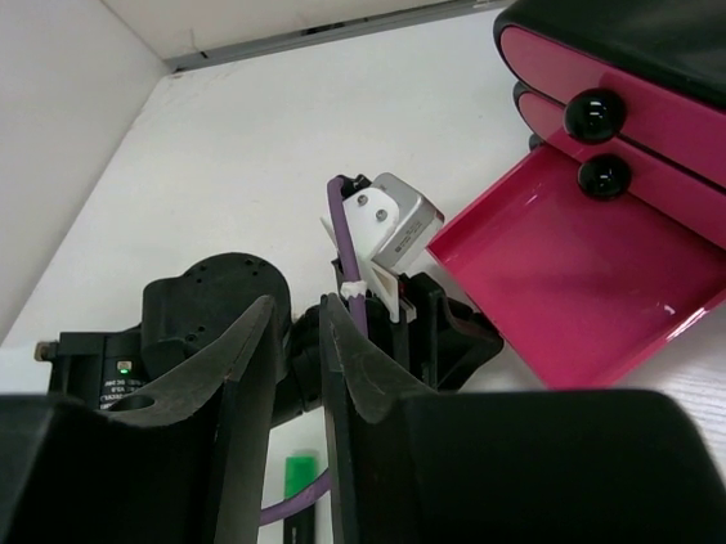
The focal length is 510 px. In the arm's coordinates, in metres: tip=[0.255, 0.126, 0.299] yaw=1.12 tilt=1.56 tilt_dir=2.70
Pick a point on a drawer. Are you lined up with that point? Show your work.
Drawer: at (676, 126)
Where the gripper would land, going straight down: (515, 489)
Offset right in the image ≈ 0.140 m
Offset up in the image ≈ 0.109 m
Image right, in the arm's axes = (cos(yaw), sin(yaw)) = (cos(1.12), sin(1.12)) = (0.436, 0.900)
Image up, in the arm's axes = (-sin(yaw), cos(yaw)) = (-0.900, 0.436)
Move = offset right × image right + offset up × image up = 0.140 × (0.436, 0.900) + 0.109 × (-0.900, 0.436) = (-0.037, 0.174) m
New position = tip + move = (0.255, 0.126) + (-0.037, 0.174) = (0.218, 0.300) m
Distance to move = √((-0.037)² + 0.174²) = 0.178 m
Lined up (within 0.02 m)? 0.178 ≥ 0.02, so no
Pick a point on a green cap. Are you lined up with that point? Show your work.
Green cap: at (301, 467)
Where the gripper would land, going straight down: (515, 489)
Offset right in the image ≈ -0.161 m
Offset up in the image ≈ 0.036 m
Image right, in the arm's axes = (cos(yaw), sin(yaw)) = (cos(1.12), sin(1.12)) = (0.436, 0.900)
Image up, in the arm's axes = (-sin(yaw), cos(yaw)) = (-0.900, 0.436)
Move = offset right × image right + offset up × image up = -0.161 × (0.436, 0.900) + 0.036 × (-0.900, 0.436) = (-0.103, -0.129) m
New position = tip + move = (0.255, 0.126) + (-0.103, -0.129) = (0.152, -0.003) m
Distance to move = √((-0.103)² + (-0.129)²) = 0.165 m
Lined up (within 0.02 m)? 0.165 ≥ 0.02, so no
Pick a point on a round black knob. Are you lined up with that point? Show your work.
Round black knob: at (595, 112)
Where the gripper would land, going straight down: (515, 489)
Offset right in the image ≈ 0.112 m
Offset up in the image ≈ 0.131 m
Image right, in the arm's axes = (cos(yaw), sin(yaw)) = (cos(1.12), sin(1.12)) = (0.436, 0.900)
Image up, in the arm's axes = (-sin(yaw), cos(yaw)) = (-0.900, 0.436)
Move = offset right × image right + offset up × image up = 0.112 × (0.436, 0.900) + 0.131 × (-0.900, 0.436) = (-0.069, 0.158) m
New position = tip + move = (0.255, 0.126) + (-0.069, 0.158) = (0.186, 0.284) m
Distance to move = √((-0.069)² + 0.158²) = 0.172 m
Lined up (within 0.02 m)? 0.172 ≥ 0.02, so no
